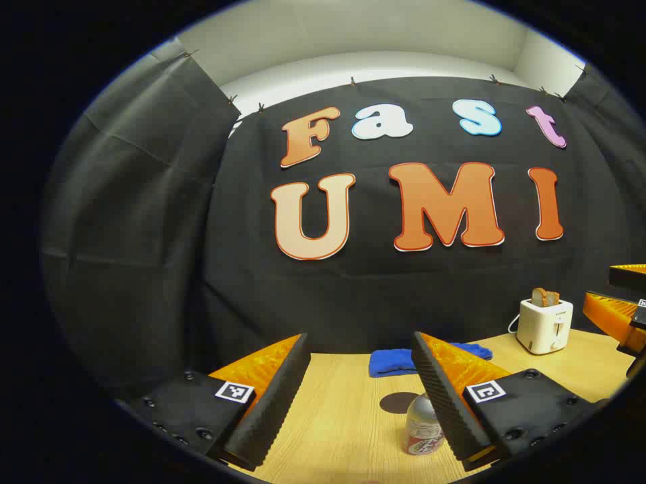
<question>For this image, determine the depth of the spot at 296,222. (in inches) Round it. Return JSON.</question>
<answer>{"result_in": 28}</answer>
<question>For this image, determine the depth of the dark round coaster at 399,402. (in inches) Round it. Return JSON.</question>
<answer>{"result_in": 12}</answer>
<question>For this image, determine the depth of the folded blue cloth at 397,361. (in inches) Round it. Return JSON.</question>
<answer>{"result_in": 19}</answer>
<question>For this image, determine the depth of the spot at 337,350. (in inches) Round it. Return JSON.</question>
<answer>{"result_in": 25}</answer>
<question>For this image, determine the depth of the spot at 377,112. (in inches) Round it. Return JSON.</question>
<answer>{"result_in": 27}</answer>
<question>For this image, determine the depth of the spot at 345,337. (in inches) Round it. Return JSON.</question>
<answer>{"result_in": 25}</answer>
